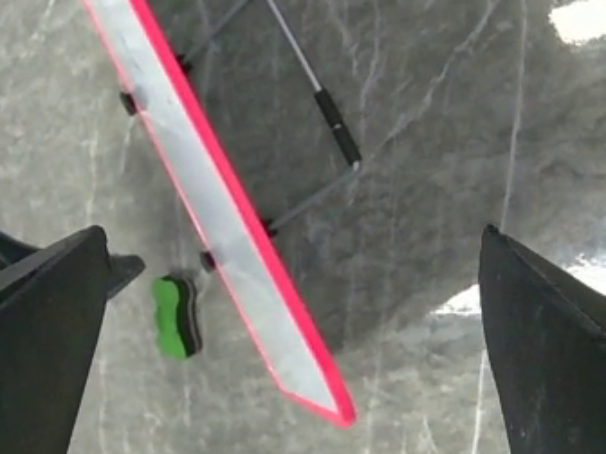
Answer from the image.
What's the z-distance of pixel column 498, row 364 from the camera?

The depth is 13.2 centimetres.

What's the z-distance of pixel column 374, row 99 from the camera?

The depth is 45.7 centimetres.

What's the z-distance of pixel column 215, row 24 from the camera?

The depth is 53.1 centimetres.

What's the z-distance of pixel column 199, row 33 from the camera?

The depth is 54.5 centimetres.

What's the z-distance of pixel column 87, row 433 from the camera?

The depth is 82.4 centimetres.

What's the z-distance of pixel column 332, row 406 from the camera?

The depth is 27.1 centimetres.

